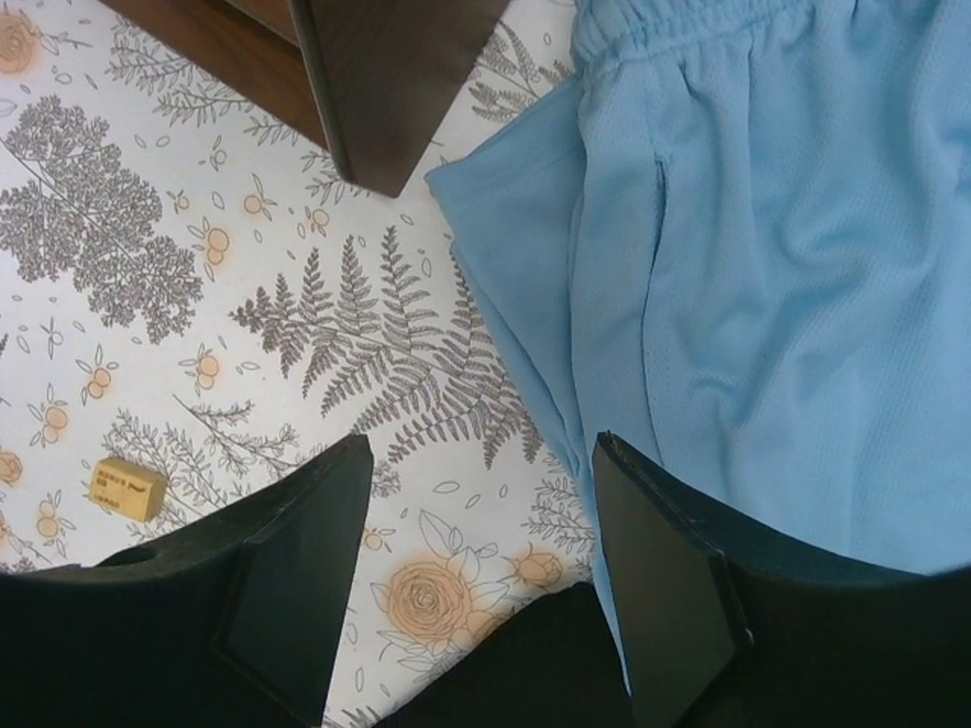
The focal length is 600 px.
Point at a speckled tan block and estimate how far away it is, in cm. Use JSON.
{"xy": [129, 489], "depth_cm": 28.7}
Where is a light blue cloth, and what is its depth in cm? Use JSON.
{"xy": [713, 243], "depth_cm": 20.2}
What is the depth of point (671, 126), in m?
0.189
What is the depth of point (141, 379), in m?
0.293
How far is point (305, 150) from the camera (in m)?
0.264
